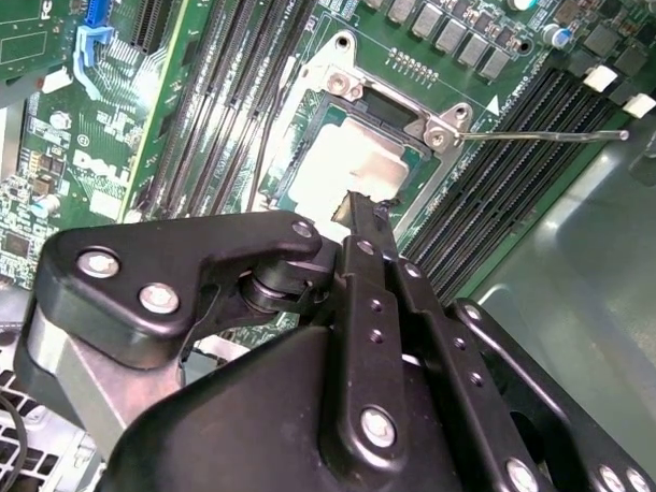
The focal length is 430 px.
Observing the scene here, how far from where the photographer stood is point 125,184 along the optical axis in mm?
197

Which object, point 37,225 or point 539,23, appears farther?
point 37,225

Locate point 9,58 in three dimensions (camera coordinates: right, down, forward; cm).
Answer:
(-9.2, -5.4, 12.2)

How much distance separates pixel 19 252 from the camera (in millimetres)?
218

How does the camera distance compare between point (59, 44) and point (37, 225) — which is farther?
point (37, 225)

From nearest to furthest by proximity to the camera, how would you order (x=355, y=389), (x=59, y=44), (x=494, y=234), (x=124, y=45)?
(x=355, y=389)
(x=59, y=44)
(x=124, y=45)
(x=494, y=234)

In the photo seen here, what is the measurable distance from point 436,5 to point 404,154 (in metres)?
0.056

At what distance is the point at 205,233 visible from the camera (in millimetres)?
91

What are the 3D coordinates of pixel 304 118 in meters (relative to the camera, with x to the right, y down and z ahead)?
(-0.010, -0.053, 0.178)

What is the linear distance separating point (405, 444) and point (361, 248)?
0.209 feet

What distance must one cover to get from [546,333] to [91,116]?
0.212 meters

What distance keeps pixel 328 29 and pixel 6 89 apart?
0.111 metres

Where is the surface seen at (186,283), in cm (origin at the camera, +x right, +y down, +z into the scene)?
(-2.5, 0.7, 7.5)

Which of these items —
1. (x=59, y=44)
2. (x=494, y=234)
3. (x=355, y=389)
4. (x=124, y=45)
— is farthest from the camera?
(x=494, y=234)

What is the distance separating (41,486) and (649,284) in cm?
29.4

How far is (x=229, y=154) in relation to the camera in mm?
185

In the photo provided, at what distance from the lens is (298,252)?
0.106m

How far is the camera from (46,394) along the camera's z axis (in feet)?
0.253

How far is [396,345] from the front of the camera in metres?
0.082

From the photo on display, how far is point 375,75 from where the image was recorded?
0.168m

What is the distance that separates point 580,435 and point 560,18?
0.143m

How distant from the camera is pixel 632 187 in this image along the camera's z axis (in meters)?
0.168
